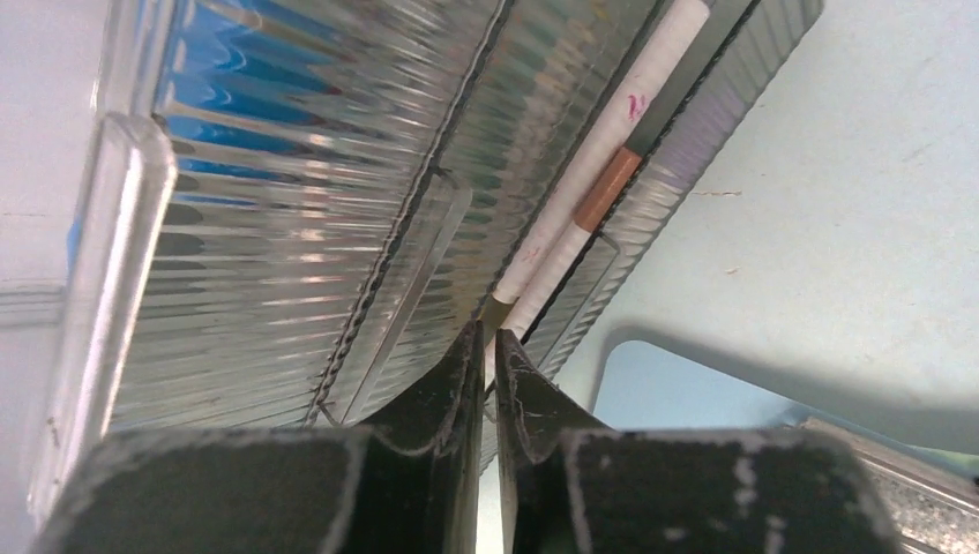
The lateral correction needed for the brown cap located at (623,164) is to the right.
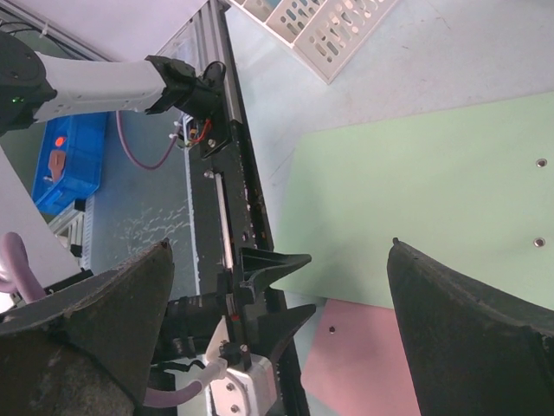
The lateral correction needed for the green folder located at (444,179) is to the right.
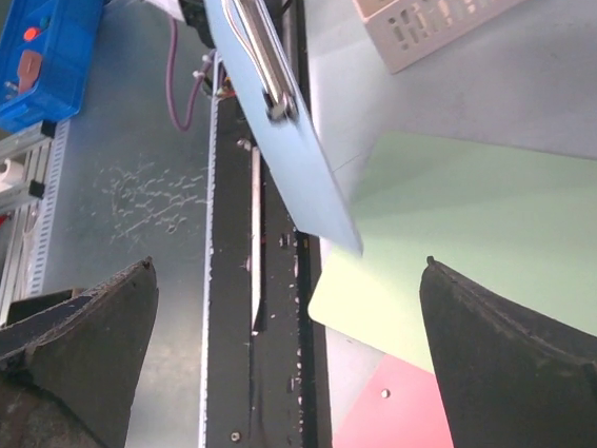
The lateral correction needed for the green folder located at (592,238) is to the right.
